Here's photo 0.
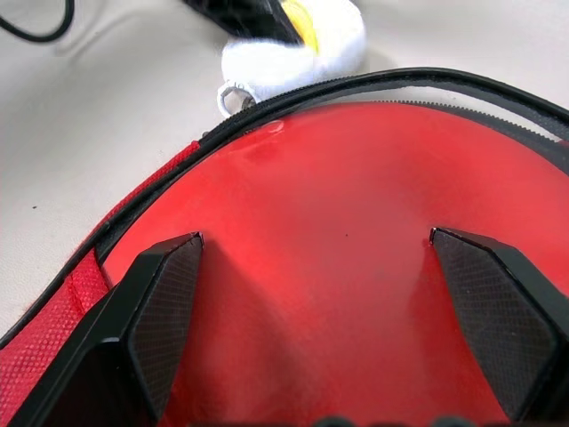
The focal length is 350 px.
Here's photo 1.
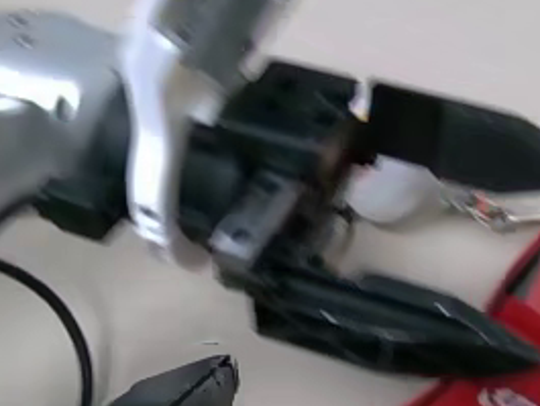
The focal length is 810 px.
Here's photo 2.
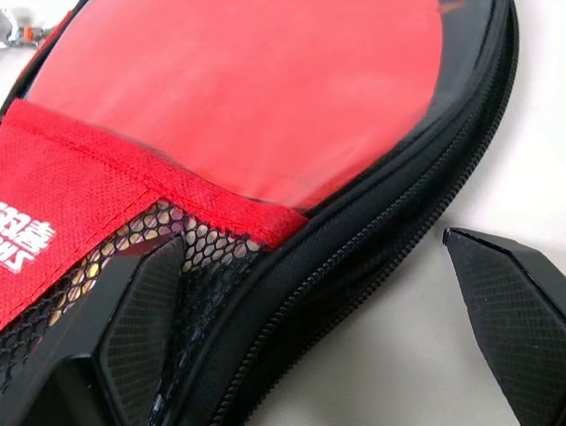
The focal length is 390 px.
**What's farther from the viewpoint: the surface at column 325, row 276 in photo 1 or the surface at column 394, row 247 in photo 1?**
surface at column 394, row 247 in photo 1

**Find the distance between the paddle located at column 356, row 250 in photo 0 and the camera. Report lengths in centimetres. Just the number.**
10.0

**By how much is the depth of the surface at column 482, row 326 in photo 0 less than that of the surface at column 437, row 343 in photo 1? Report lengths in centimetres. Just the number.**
13.6

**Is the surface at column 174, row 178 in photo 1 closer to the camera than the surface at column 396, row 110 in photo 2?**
no

